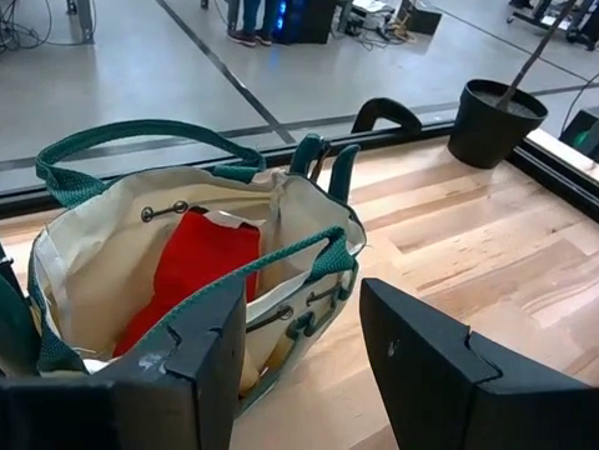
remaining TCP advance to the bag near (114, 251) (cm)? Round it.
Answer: roughly 13cm
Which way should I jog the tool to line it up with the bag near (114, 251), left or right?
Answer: left
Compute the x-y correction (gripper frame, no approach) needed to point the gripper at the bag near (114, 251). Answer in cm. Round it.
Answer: 10cm left, 4cm down
